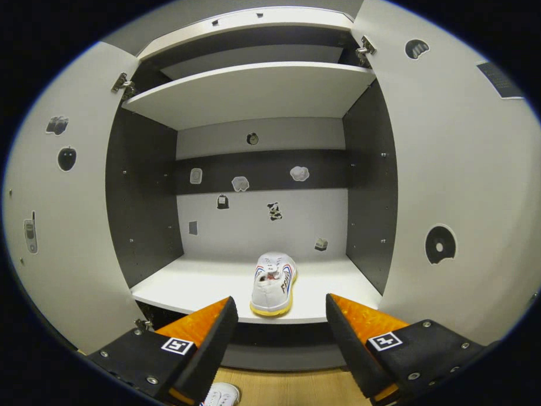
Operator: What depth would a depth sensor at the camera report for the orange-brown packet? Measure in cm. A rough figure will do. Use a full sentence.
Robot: I don't see an orange-brown packet.
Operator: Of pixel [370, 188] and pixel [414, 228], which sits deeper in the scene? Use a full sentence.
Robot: Depth comparison of pixel [370, 188] and pixel [414, 228]: the farther is pixel [370, 188].
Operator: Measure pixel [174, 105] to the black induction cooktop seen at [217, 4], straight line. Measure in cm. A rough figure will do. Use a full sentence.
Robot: I don't see the black induction cooktop anywhere in the frame.
